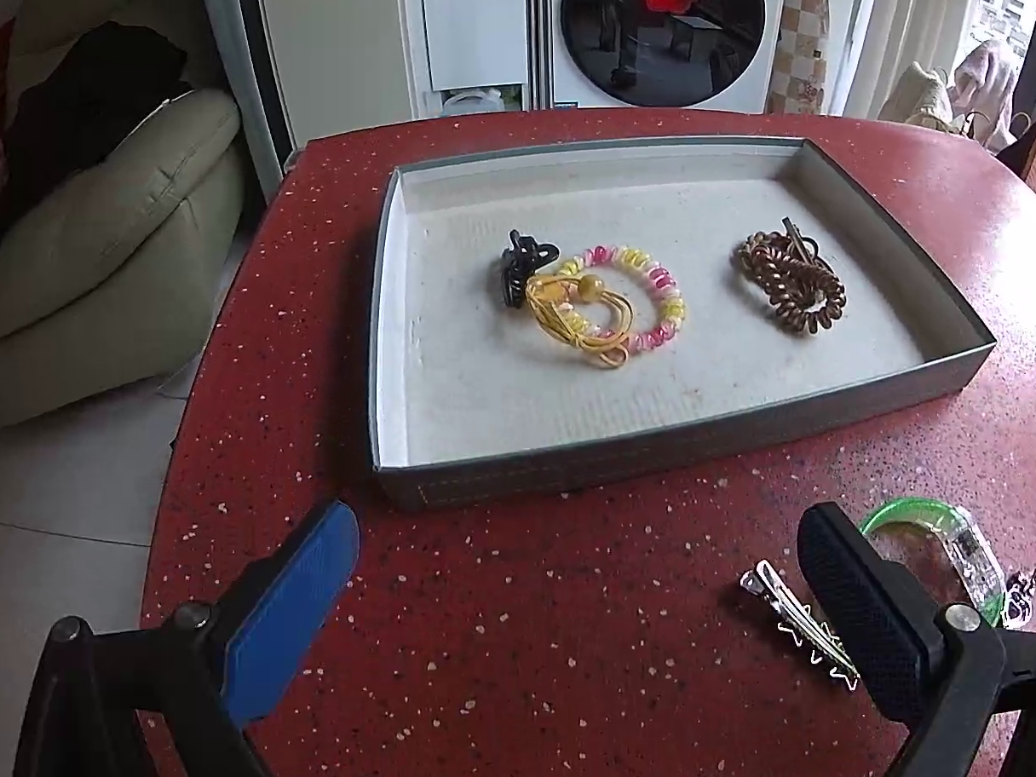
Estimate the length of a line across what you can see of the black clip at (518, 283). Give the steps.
Physical size ≈ 3.5 cm
Endpoints: (509, 307), (536, 240)
Apparent size = √((536 - 509)² + (307 - 240)²) = 72 px
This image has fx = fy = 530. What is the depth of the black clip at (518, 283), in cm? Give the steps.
Distance from the camera = focal length · physical size / apparent size = 530 · 3.5 / 72 = 25.8 cm
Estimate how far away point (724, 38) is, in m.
1.07
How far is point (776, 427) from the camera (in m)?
0.19
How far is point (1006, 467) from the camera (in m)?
0.20
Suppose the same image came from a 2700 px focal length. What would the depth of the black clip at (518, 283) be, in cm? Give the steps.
Distance from the camera = focal length · physical size / apparent size = 2700 · 3.5 / 72 = 131.2 cm
